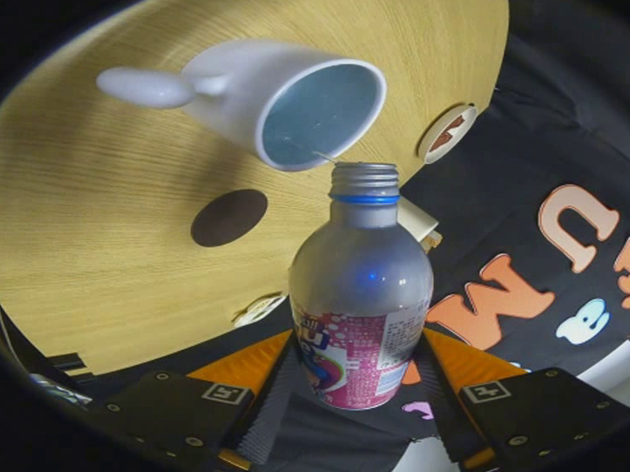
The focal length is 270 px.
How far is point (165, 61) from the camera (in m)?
0.104
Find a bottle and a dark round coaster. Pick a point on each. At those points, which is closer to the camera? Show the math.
Bottle: pixel (361, 292), depth ≈ 10.0 cm
Dark round coaster: pixel (229, 217), depth ≈ 28.8 cm
Compare the depths: 10.0 < 28.8
Answer: bottle
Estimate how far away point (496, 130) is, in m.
0.770
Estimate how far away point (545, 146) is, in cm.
72.6
